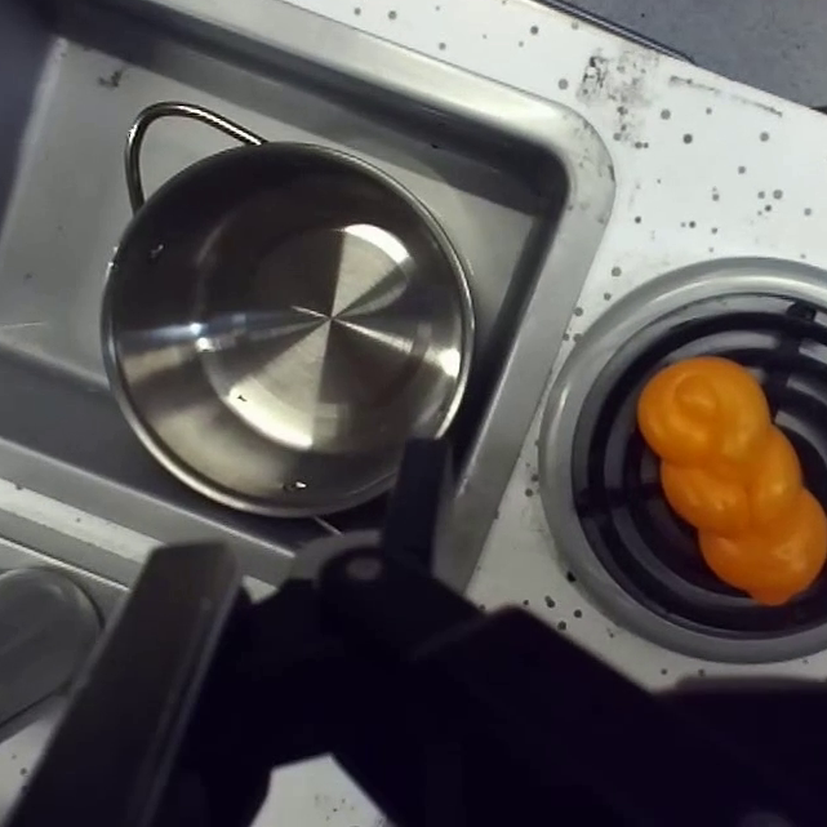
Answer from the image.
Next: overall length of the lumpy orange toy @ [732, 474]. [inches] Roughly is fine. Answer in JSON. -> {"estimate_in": 3}
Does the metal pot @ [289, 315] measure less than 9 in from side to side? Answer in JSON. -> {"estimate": true}
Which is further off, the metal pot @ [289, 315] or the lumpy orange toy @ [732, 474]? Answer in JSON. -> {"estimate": "metal pot"}
